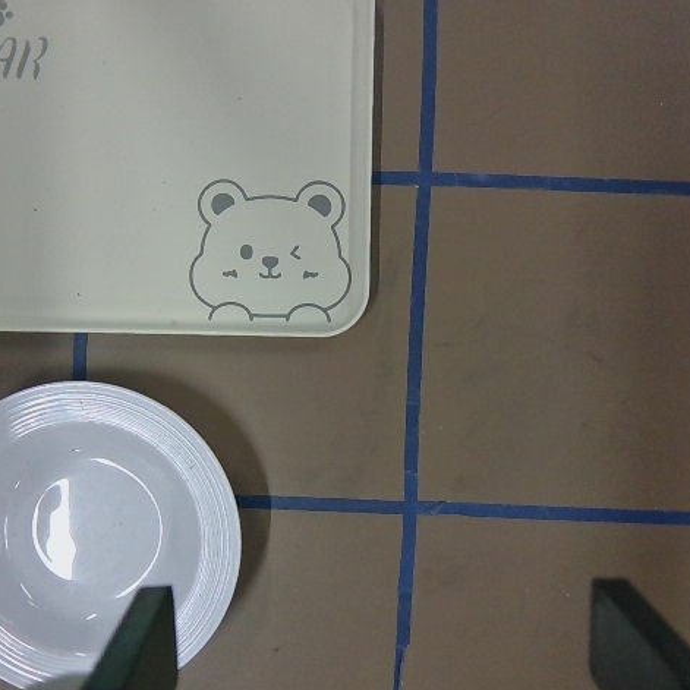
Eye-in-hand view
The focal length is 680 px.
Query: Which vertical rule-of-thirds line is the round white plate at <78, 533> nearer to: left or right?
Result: Left
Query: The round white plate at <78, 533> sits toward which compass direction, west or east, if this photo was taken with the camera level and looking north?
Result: West
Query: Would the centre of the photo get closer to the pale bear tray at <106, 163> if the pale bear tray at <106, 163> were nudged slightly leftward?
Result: No
